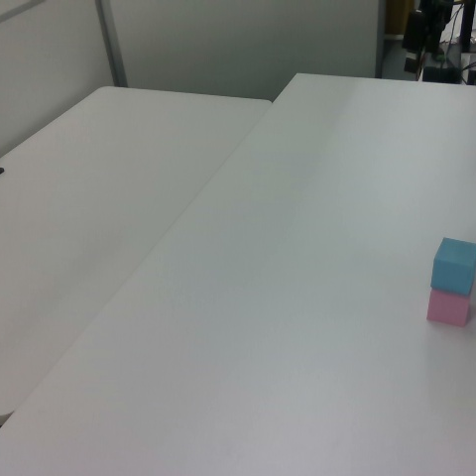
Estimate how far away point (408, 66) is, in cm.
97.5
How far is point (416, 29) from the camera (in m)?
0.92
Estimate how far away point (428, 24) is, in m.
0.94
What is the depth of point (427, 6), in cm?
92.2
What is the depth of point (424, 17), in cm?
90.4
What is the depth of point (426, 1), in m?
0.92
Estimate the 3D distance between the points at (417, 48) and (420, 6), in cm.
6.2
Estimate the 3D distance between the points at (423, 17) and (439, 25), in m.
0.11
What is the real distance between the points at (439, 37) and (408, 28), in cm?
12.6
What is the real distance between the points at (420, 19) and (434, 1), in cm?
3.8
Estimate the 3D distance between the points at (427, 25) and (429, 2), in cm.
3.8
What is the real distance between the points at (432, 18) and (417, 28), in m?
0.05
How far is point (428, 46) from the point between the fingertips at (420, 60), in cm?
4.5
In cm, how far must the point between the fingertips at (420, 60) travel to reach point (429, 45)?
4.5
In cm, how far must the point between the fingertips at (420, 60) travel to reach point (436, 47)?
4.6
